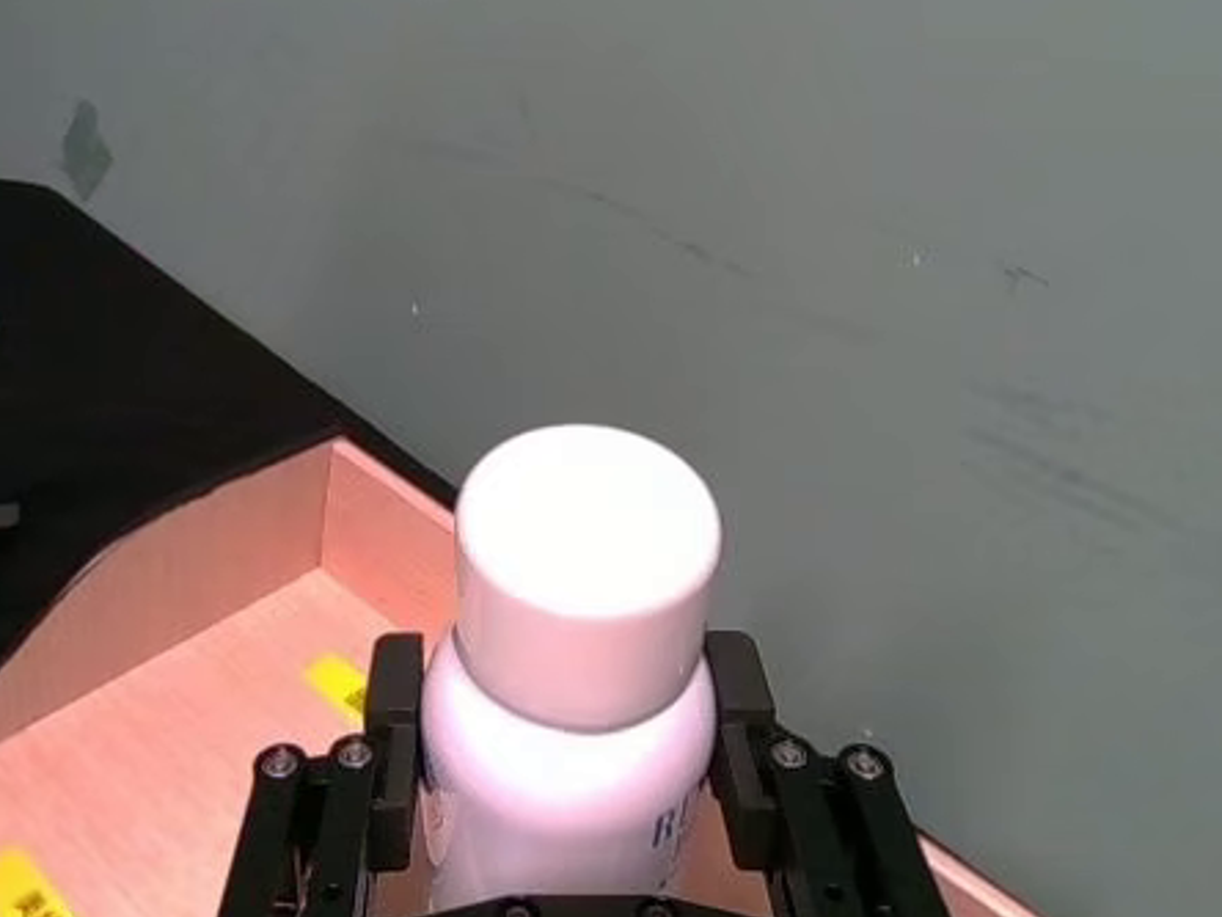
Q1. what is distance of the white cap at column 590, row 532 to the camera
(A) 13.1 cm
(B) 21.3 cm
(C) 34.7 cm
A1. A

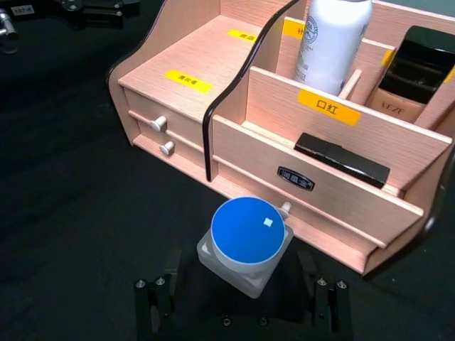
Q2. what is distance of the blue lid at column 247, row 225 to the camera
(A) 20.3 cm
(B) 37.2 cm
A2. A

